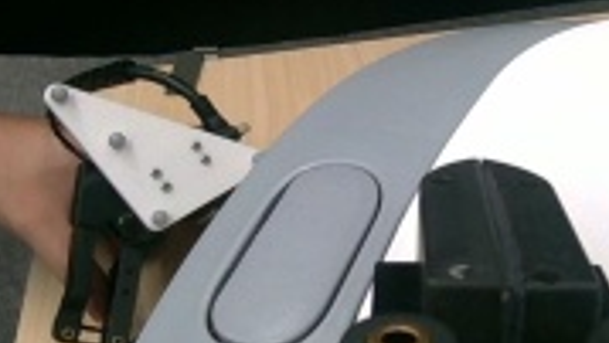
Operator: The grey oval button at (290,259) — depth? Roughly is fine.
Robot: 5 inches
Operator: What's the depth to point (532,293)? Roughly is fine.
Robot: 3 inches
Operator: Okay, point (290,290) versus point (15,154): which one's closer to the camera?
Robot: point (290,290)
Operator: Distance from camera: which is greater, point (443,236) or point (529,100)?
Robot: point (529,100)
